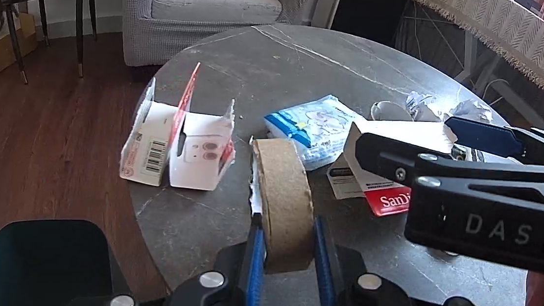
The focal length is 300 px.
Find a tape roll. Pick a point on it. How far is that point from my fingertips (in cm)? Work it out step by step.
Where the fingertips would meet: pixel (288, 225), depth ≈ 13.1 cm
Tape roll: pixel (287, 201), depth ≈ 12.4 cm
Forward = object depth - fingertip depth = 12.4 - 13.1 = -0.7 cm
Right of the fingertips ≈ -0.1 cm
Down from the fingertips ≈ -1.2 cm
Total distance = √(forward² + right² + down²) = √((-0.7)² + (-0.1)² + (-1.2)²) = 1.4 cm
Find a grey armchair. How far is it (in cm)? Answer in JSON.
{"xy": [167, 15], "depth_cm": 87.9}
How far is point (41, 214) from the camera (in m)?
0.582
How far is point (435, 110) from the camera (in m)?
0.252
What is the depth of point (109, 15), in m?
1.282
